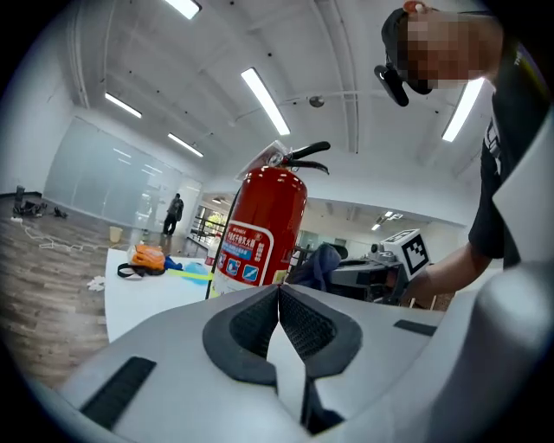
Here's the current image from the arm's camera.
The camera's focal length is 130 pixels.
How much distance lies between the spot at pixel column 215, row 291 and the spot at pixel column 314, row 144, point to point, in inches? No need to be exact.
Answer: 13 inches
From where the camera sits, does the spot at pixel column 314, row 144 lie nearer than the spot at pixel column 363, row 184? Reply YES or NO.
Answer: YES
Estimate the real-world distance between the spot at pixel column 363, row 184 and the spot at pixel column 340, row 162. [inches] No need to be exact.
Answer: 31 inches
